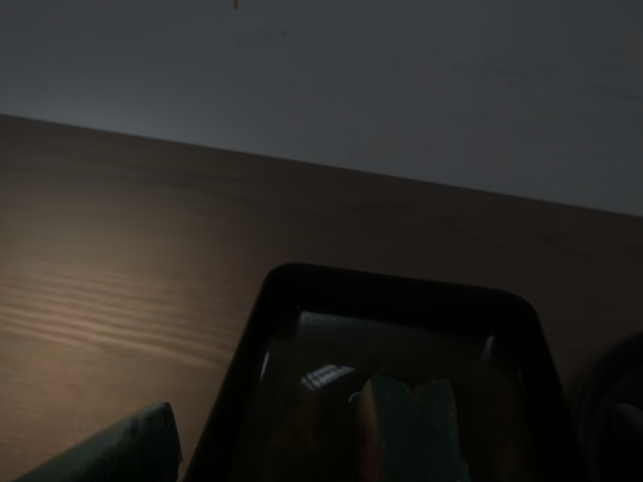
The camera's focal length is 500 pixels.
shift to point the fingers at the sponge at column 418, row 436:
Right by 1 centimeter, down by 12 centimeters.
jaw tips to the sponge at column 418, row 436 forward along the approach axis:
12 centimeters.
